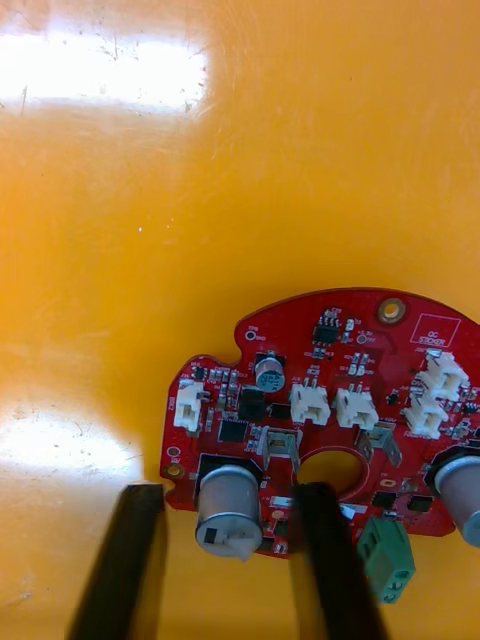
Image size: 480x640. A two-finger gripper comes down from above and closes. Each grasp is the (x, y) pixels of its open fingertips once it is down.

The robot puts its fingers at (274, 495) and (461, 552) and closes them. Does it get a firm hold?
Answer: No

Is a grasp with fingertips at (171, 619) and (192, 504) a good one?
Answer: No

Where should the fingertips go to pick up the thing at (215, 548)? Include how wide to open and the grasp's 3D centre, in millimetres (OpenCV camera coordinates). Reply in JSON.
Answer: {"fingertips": [[158, 491], [303, 494]], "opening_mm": 39, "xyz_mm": [0, 49, 104]}

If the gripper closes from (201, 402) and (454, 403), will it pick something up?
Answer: Yes

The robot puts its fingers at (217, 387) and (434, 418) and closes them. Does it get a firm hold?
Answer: Yes

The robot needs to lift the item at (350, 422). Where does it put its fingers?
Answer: [[316, 448], [341, 351]]

